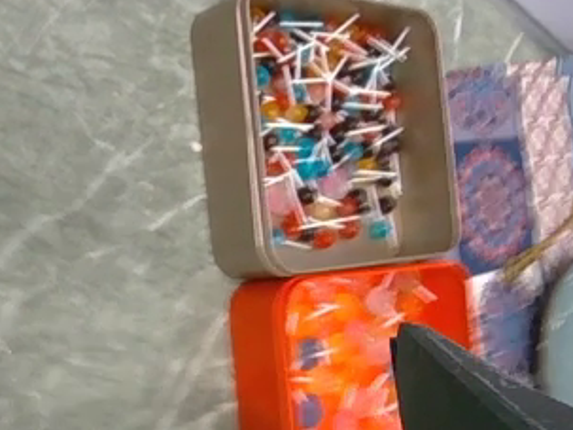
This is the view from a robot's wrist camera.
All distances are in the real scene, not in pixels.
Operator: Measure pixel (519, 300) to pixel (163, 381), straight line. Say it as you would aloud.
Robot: thirty-eight centimetres
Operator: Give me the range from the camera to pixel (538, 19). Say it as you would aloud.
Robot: seventy-seven centimetres
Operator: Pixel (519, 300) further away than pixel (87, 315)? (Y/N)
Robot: Y
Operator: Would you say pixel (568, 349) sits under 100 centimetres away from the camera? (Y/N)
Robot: Y
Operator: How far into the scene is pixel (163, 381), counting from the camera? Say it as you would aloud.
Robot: forty-five centimetres
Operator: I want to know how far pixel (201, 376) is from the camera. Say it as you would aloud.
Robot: forty-seven centimetres
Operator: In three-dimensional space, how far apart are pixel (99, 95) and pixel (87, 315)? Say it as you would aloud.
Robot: thirteen centimetres
